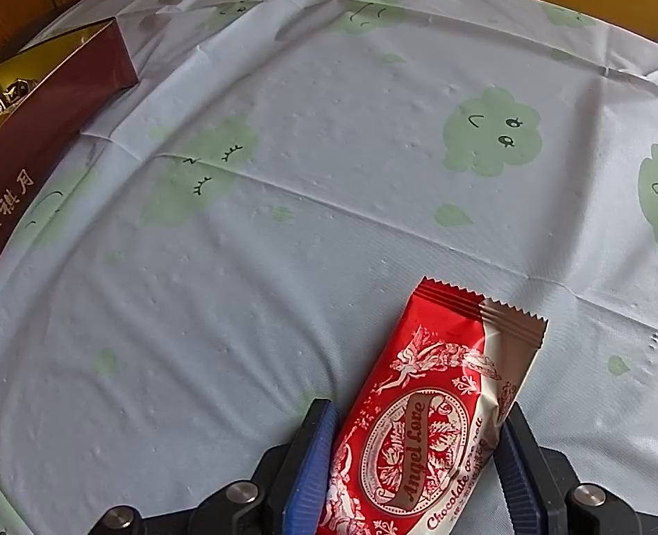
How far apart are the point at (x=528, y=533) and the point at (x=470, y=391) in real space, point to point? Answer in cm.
4.1
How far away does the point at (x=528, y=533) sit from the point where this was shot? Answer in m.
0.065
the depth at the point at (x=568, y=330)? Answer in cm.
12.2
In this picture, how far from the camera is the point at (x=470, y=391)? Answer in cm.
10.0
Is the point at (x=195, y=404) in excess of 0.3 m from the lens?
No.
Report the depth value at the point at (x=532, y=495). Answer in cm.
6.7
